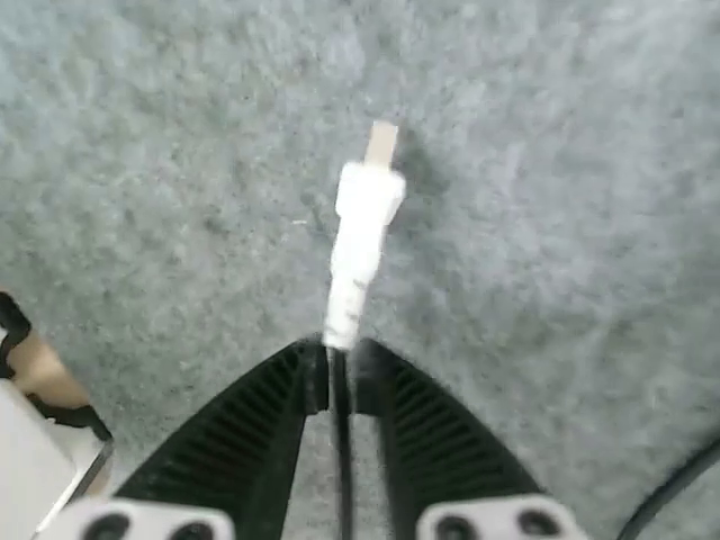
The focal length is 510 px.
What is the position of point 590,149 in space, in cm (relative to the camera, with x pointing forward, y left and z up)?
(13.0, -6.0, 2.9)

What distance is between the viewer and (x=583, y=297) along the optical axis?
15.1 cm

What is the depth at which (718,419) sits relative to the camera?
0.562ft

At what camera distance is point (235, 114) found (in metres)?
0.131

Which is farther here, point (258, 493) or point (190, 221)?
point (190, 221)

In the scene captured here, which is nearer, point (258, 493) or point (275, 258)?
point (258, 493)

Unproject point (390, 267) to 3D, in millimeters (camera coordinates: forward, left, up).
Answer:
(150, -11, -1)

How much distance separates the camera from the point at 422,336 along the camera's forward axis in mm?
162

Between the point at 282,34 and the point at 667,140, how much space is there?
98mm

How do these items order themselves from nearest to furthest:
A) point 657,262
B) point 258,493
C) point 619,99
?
1. point 258,493
2. point 619,99
3. point 657,262

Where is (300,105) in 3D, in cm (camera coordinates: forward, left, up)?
(12.9, 1.4, 4.0)

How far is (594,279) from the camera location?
14.8 centimetres

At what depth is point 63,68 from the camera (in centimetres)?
13.0

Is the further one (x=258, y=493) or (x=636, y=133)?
(x=636, y=133)

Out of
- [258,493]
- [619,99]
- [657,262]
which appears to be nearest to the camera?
[258,493]

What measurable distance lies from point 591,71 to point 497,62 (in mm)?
22

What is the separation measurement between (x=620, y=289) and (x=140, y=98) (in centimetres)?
14.3

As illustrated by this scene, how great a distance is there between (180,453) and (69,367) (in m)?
0.114

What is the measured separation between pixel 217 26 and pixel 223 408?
0.289ft

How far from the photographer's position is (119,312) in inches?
6.52

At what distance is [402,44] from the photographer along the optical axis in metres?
0.121

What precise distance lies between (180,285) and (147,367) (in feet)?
0.123

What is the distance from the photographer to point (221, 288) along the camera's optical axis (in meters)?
0.158
